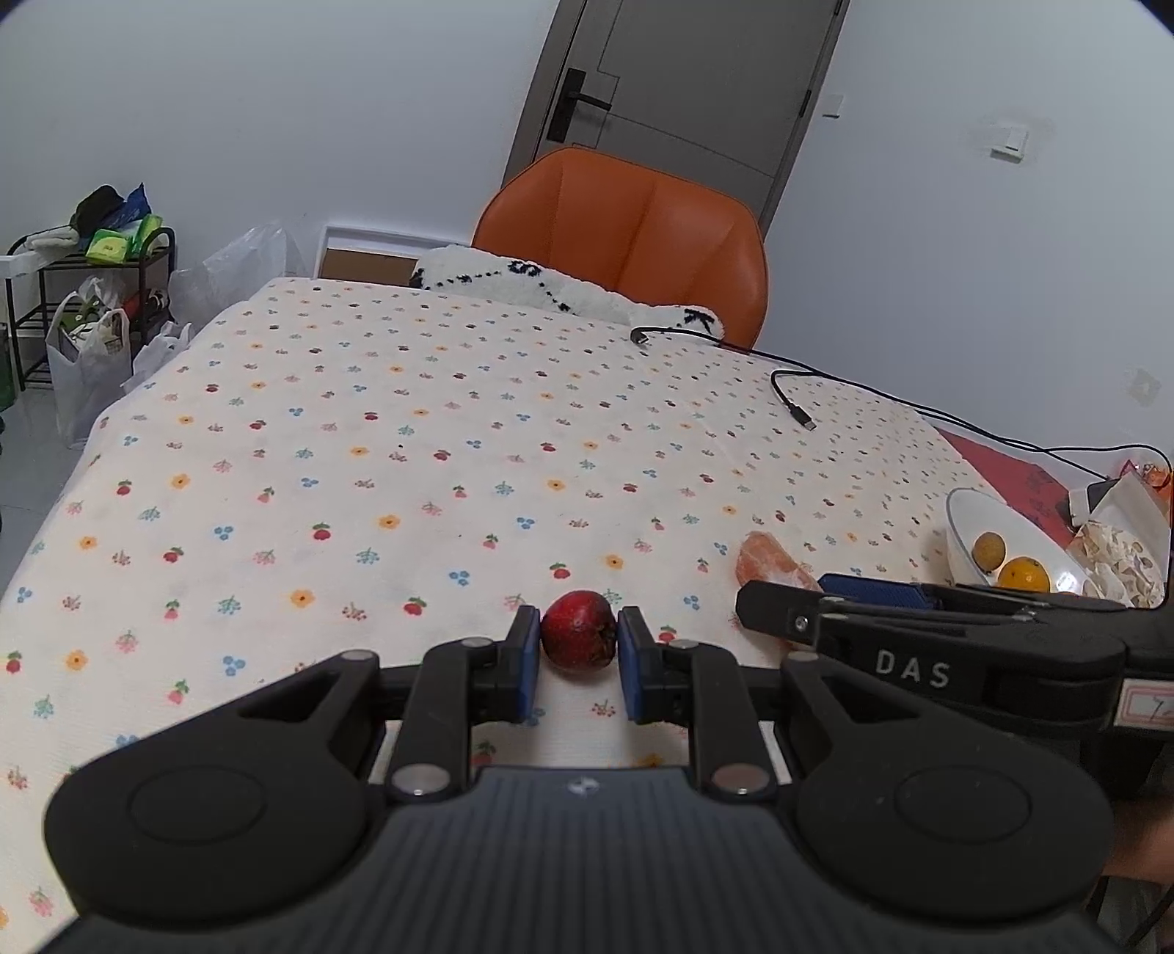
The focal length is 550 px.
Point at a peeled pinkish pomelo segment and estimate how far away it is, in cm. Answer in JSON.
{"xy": [764, 558], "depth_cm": 21.7}
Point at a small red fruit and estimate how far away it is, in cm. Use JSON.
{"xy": [577, 624], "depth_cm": 15.2}
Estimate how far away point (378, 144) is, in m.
1.251
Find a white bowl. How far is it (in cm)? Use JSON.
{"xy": [972, 511], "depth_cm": 31.3}
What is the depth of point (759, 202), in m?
1.597
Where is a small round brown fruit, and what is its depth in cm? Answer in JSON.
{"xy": [988, 551], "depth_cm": 29.4}
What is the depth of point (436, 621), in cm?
16.9
